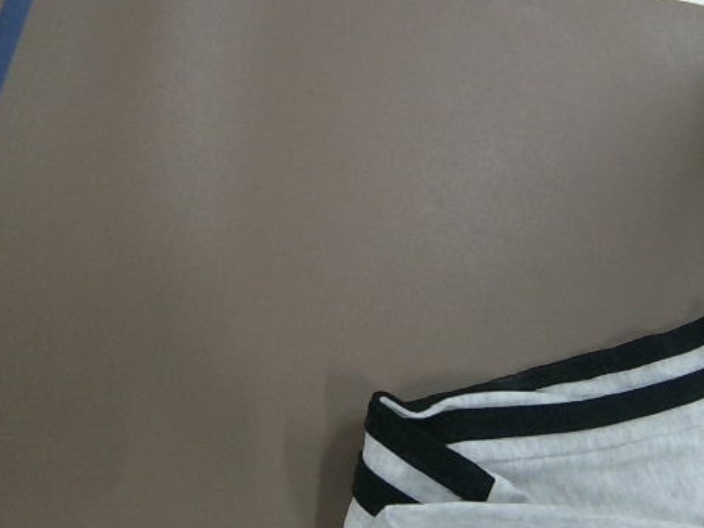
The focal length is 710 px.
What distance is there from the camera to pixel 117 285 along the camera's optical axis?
9.63 inches

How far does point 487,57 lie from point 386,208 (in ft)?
0.33

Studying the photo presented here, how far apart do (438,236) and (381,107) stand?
0.204 feet

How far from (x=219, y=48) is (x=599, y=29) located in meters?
0.19

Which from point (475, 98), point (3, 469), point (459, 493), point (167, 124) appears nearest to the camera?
point (3, 469)

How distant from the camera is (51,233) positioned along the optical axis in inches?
9.65

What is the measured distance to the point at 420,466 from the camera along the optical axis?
0.24 meters

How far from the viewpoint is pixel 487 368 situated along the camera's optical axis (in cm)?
27.2

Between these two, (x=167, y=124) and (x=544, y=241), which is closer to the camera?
(x=167, y=124)

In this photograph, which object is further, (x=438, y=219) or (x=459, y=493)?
(x=438, y=219)

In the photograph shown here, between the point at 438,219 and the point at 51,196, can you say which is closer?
the point at 51,196

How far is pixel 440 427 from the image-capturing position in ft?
0.83

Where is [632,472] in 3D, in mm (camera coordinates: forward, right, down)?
(270, 107, 79)

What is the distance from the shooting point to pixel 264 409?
9.53 inches

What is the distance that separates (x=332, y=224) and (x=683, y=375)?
0.518ft

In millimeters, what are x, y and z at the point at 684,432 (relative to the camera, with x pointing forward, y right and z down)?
(283, 133, 67)

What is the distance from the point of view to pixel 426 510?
0.24 m

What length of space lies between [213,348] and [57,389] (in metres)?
0.05

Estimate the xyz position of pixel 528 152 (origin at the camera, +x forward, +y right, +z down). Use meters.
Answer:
(0.319, 0.079, -0.050)

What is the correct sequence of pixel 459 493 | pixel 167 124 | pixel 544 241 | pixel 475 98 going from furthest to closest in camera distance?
pixel 475 98
pixel 544 241
pixel 167 124
pixel 459 493

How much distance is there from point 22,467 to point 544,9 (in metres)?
0.31

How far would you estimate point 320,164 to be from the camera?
0.29m

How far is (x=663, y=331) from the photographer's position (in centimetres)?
30.0
